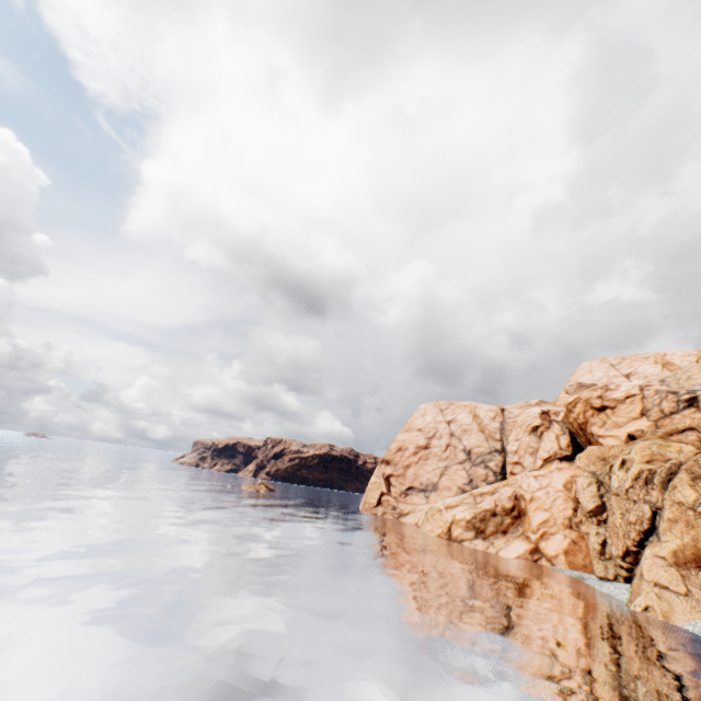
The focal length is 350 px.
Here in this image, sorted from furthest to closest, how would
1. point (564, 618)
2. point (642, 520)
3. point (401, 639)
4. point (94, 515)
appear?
point (94, 515), point (642, 520), point (564, 618), point (401, 639)

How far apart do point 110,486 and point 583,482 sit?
66950 mm

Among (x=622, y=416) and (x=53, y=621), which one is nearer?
(x=53, y=621)

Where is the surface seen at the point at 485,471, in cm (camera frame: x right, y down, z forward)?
(2803, 2508, 7262)

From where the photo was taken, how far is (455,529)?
50.2 metres

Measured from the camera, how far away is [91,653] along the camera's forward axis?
13070 millimetres

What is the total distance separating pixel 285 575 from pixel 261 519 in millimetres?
22841

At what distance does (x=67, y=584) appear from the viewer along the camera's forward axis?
18.6m

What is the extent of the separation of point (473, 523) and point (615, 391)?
3019cm

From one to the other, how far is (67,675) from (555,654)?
861 inches

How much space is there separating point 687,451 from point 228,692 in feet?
152

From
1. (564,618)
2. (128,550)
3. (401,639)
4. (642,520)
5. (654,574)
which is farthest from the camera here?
(642,520)

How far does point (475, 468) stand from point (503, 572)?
40.7 metres

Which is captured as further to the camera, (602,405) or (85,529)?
(602,405)

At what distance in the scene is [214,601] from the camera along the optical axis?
19.0 m

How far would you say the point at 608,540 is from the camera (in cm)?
3528

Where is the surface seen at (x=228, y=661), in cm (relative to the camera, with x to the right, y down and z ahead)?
(-480, 1220, 1377)

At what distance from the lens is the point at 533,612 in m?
24.3

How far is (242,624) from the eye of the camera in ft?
55.3

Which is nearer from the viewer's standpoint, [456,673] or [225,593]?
[456,673]

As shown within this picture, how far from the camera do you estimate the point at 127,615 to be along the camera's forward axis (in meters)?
16.3

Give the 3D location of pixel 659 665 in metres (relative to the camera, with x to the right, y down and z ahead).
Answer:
(16.58, 16.87, 18.78)

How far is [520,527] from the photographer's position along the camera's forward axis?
47062 mm
